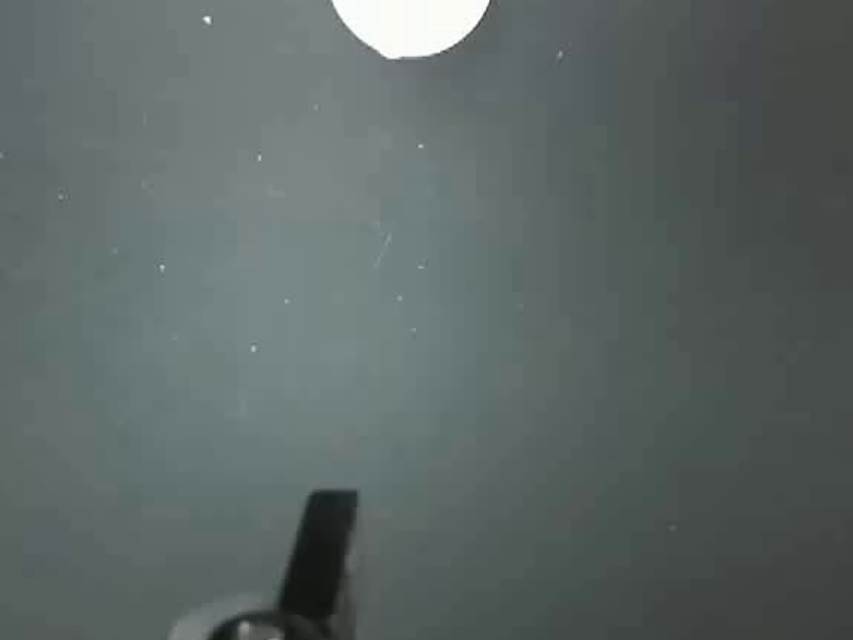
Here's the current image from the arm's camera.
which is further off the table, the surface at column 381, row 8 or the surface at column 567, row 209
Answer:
surface at column 381, row 8
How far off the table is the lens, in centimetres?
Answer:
46.0
